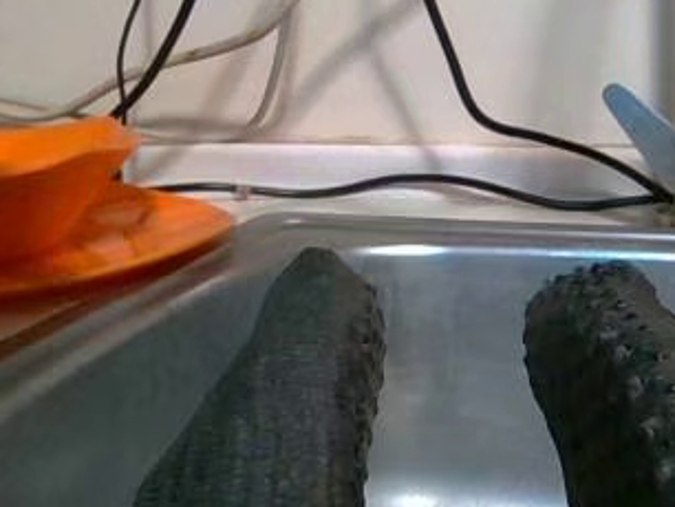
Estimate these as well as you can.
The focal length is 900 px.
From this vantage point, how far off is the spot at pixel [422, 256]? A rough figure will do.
around 48 centimetres
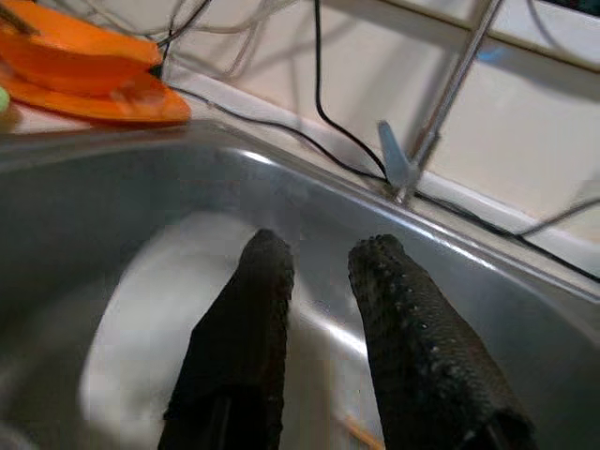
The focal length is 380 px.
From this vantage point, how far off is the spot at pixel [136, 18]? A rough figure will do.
around 56 centimetres
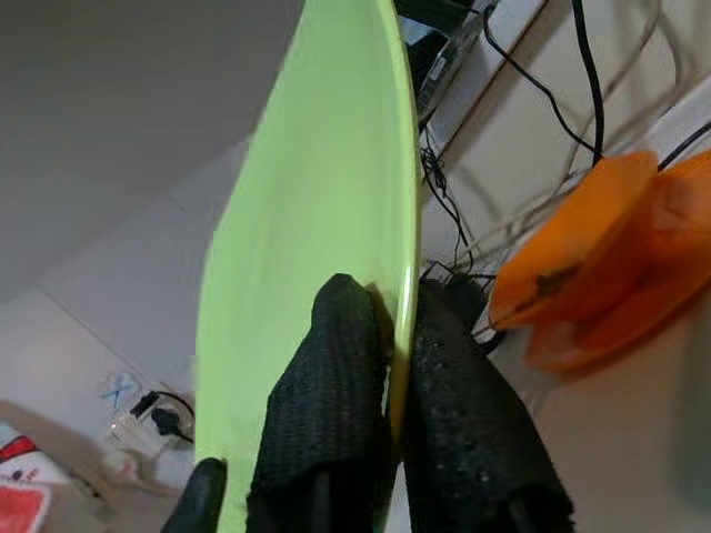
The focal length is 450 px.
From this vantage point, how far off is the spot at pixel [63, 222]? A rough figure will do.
around 86 centimetres
